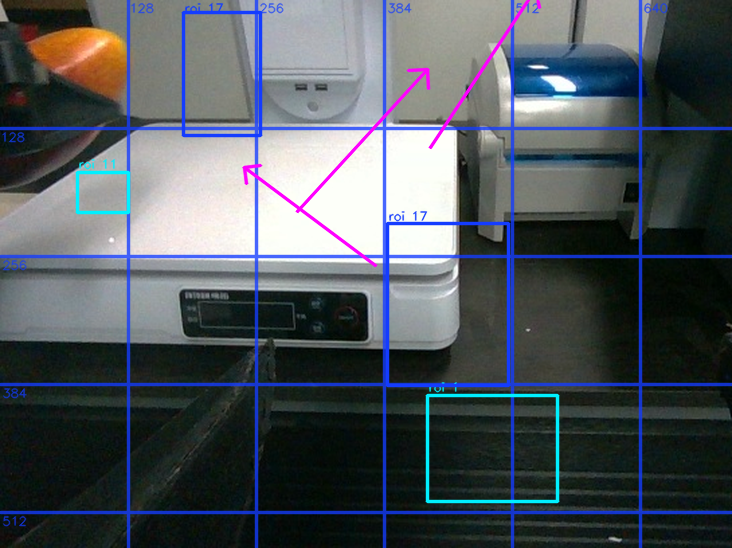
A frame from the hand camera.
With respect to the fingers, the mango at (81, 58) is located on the left.
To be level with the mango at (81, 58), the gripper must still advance 10 inches.
